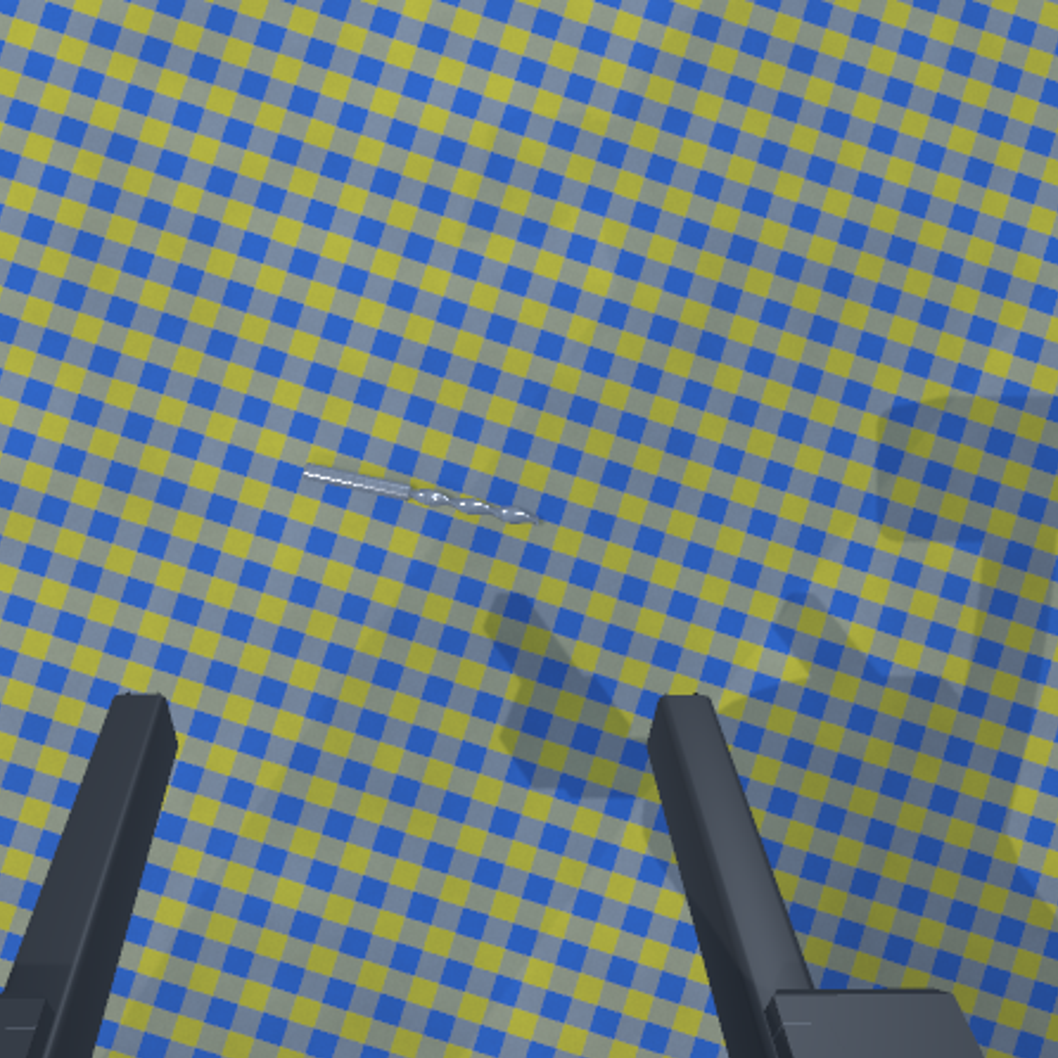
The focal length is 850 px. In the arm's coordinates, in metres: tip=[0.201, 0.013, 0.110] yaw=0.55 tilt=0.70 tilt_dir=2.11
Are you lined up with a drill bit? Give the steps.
Drill bit: at (409, 492)
Where the gripper would land if lowered vertically: (409, 652)
Error right in the image: about 0.000 m
Error up in the image: about 0.044 m
Image right, in the arm's axes = (cos(yaw), sin(yaw)) = (cos(0.55), sin(0.55)) = (0.853, 0.523)
Image up, in the arm's axes = (-sin(yaw), cos(yaw)) = (-0.523, 0.853)
Move = error right * image right + error up * image up = 0.000 * (0.853, 0.523) + 0.044 * (-0.523, 0.853) = (-0.023, 0.038) m
Goal = tip + move = (0.201, 0.013) + (-0.023, 0.038) = (0.178, 0.051) m
Length of the move = sqrt((-0.023)^2 + 0.038^2) = 0.044 m
Lined up (within 0.02 m)? 0.044 >= 0.02, so no
